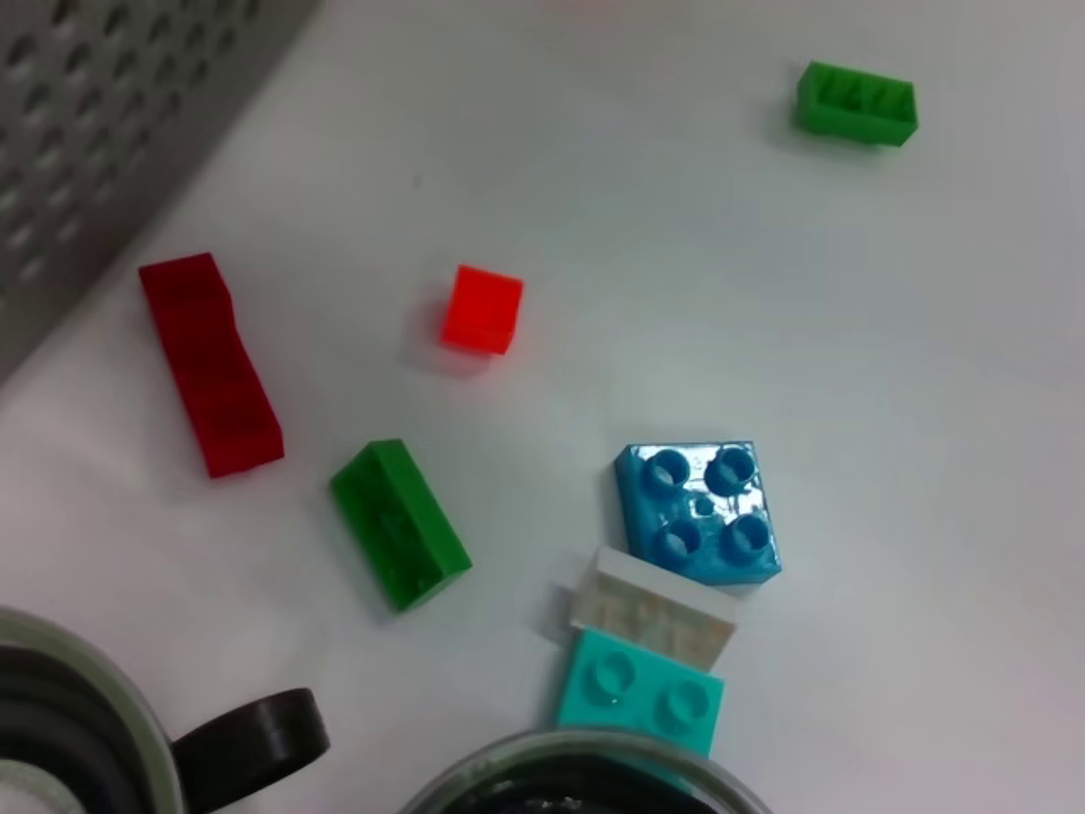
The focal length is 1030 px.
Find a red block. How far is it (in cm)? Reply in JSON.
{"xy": [228, 406], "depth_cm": 21.3}
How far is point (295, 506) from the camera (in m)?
0.218
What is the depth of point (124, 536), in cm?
20.8
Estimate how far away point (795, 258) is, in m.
0.275
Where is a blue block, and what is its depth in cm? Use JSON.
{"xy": [695, 507], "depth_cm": 23.0}
